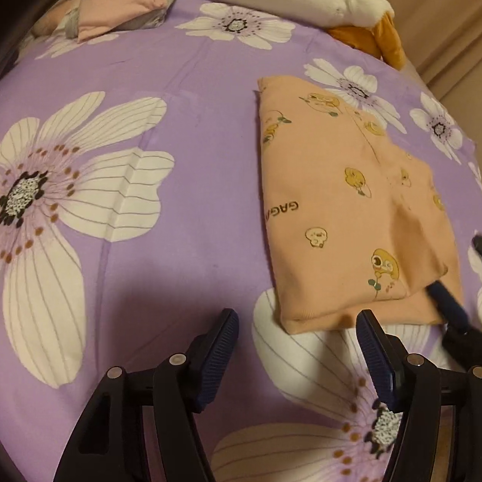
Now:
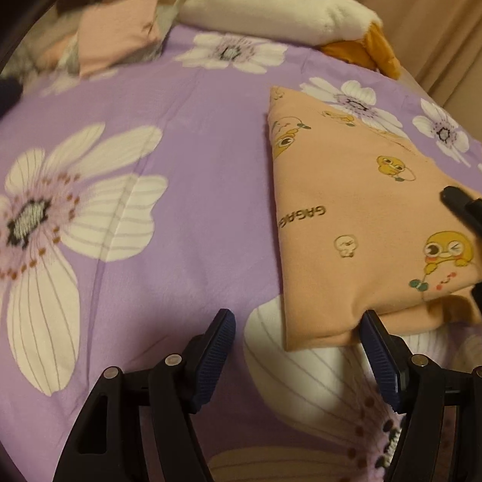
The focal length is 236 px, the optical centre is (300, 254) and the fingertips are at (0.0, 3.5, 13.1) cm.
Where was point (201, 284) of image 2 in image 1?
[207, 268]
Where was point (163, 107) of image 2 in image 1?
[167, 77]
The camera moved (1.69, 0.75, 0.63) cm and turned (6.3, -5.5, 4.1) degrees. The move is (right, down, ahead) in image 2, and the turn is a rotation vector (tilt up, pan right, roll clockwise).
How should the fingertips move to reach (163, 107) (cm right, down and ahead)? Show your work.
Same point in image 1: (167, 77)
Lens distortion: too large to triangulate
Depth ≈ 19.2 cm
Right of the camera ≈ -15.3 cm
Down from the camera ≈ -16.5 cm
From the fingertips = (right, down, depth) − fingertips = (-15.3, -16.5, 19.2) − (0.0, 3.5, 13.1) = (-15.3, -20.0, 6.1) cm
Is that point where the fingertips would close? no
